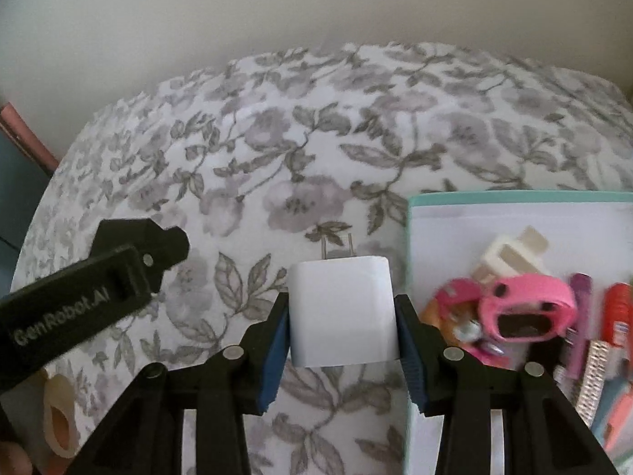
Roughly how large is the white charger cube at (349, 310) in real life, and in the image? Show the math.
Physical size ≈ 4.0 cm
Edges: (289, 315), (393, 307)
Apparent size = √((393 − 289)² + (315 − 307)²) = 104 px
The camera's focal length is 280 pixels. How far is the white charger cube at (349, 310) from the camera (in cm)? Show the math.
Distance from the camera = focal length × physical size ÷ apparent size = 280 × 4.0 ÷ 104 = 10.8 cm
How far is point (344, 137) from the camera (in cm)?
26.3
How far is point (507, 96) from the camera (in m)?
0.26
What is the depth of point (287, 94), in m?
0.32
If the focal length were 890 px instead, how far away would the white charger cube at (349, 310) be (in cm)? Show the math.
Distance from the camera = focal length × physical size ÷ apparent size = 890 × 4.0 ÷ 104 = 34.2 cm
